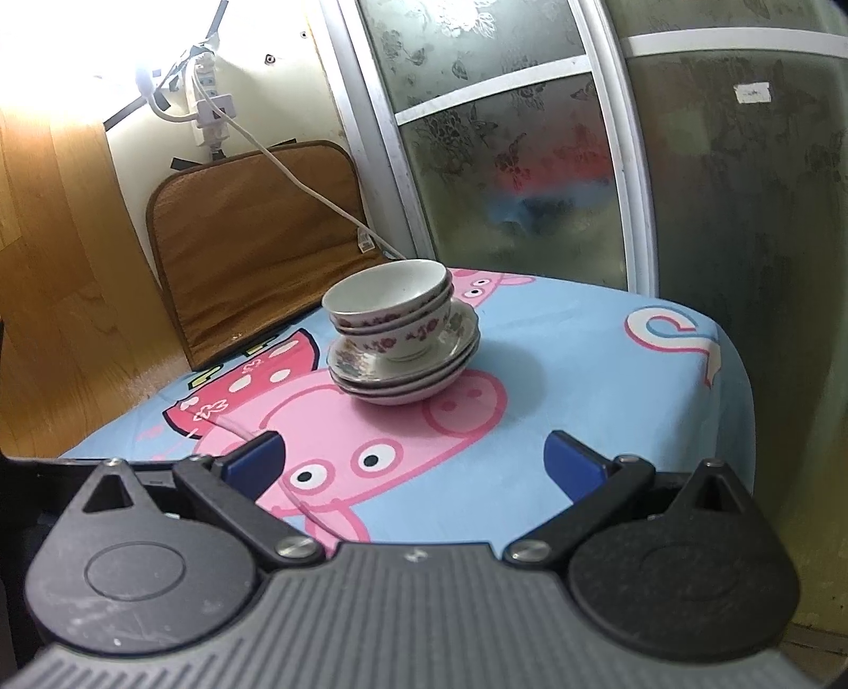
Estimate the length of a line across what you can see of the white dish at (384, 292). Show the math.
True size ~ 8.9 cm
Edges: (328, 311), (449, 271)
Apparent size = sqrt((449 - 328)**2 + (311 - 271)**2) = 127 px
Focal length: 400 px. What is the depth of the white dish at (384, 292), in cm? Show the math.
Depth = focal length * true size / apparent size = 400 * 8.9 / 127 = 28.0 cm
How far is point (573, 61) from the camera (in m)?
0.357
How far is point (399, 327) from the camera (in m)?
0.249
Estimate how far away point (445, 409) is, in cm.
26.3
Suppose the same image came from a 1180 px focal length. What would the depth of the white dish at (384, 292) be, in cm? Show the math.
Depth = focal length * true size / apparent size = 1180 * 8.9 / 127 = 82.7 cm
